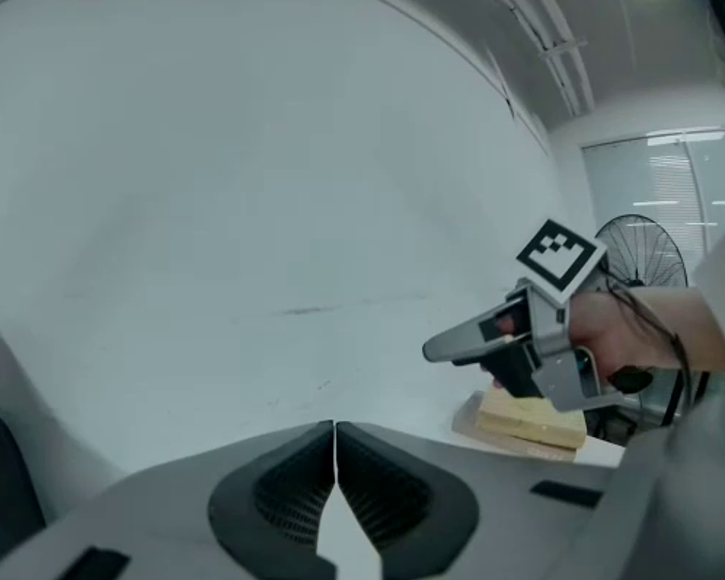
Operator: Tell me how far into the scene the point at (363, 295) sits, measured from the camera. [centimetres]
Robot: Its depth is about 42.1 cm.
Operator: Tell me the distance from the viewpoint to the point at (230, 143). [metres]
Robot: 0.284 m or so.
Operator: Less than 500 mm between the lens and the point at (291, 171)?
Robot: Yes.
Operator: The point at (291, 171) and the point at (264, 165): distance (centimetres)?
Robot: I'd say 4.8 cm.
